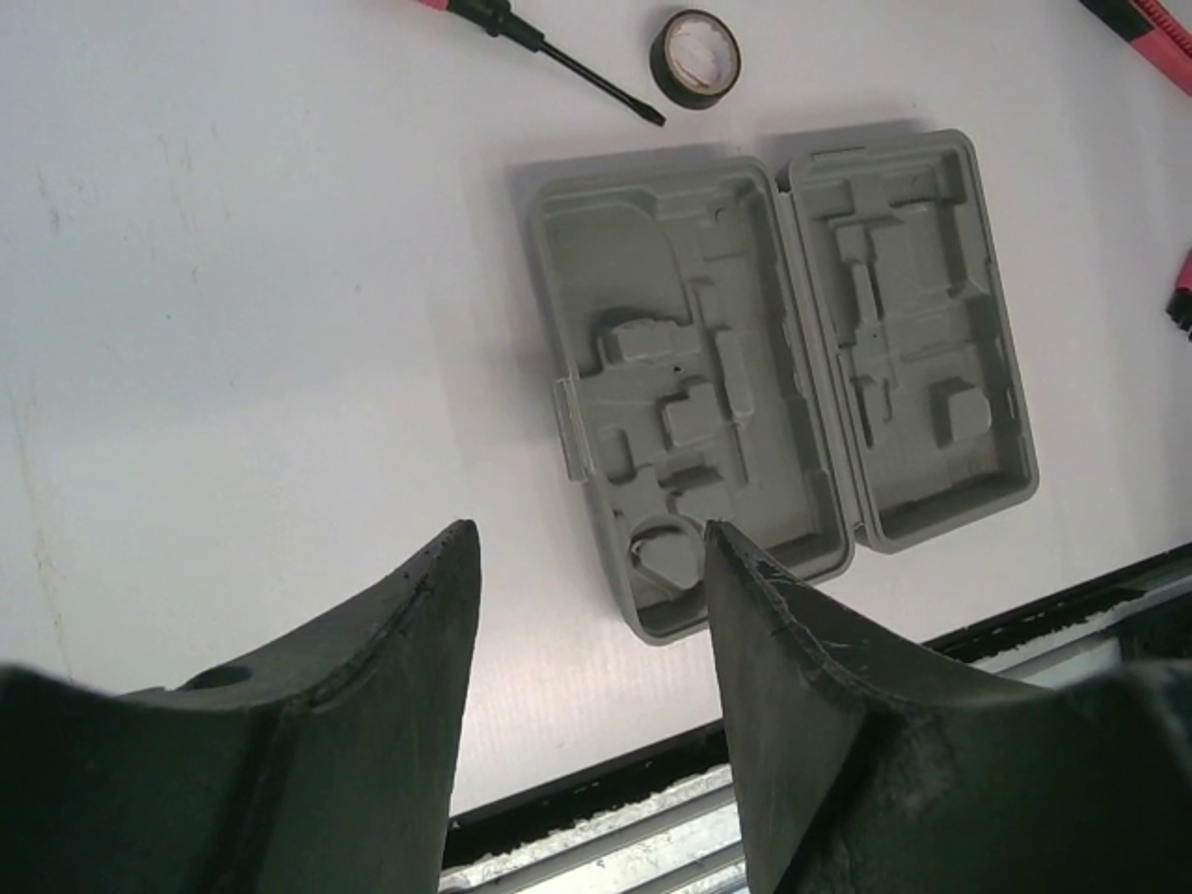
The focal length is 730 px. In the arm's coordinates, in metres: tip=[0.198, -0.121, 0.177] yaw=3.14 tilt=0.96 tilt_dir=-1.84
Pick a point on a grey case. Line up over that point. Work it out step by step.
Grey case: pixel (792, 367)
Where the gripper would land: (456, 505)
Offset right in the image ≈ 0.156 m
Offset up in the image ≈ 0.063 m
Image right, in the arm's axes = (cos(yaw), sin(yaw)) = (cos(3.14), sin(3.14)) = (-1.000, 0.002)
Image up, in the arm's axes = (-sin(yaw), cos(yaw)) = (-0.002, -1.000)
Move = offset right × image right + offset up × image up = 0.156 × (-1.000, 0.002) + 0.063 × (-0.002, -1.000) = (-0.156, -0.063) m
New position = tip + move = (0.198, -0.121) + (-0.156, -0.063) = (0.042, -0.184) m
Distance to move = √((-0.156)² + (-0.063)²) = 0.168 m
Lined up before moving (within 0.02 m)? 0.168 ≥ 0.02, so no
